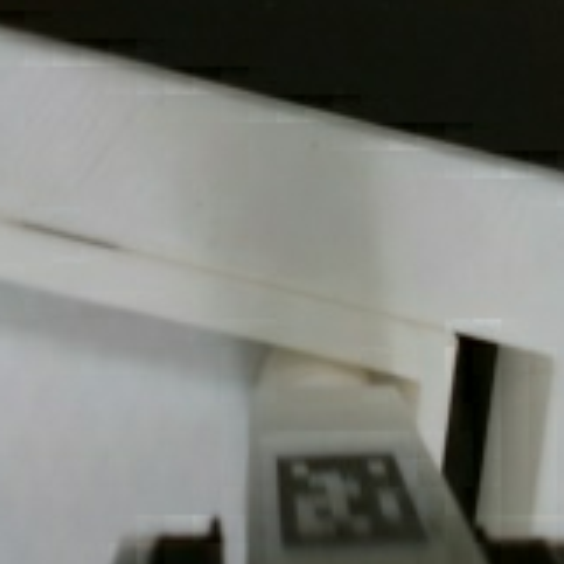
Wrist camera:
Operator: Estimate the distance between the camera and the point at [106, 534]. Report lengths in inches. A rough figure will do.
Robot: 6 inches
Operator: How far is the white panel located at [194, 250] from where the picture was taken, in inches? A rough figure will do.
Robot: 4 inches
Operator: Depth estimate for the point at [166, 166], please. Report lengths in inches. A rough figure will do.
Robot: 4 inches
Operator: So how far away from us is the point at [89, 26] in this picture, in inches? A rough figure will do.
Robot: 5 inches
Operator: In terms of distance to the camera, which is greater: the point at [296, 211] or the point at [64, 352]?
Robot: The point at [64, 352]
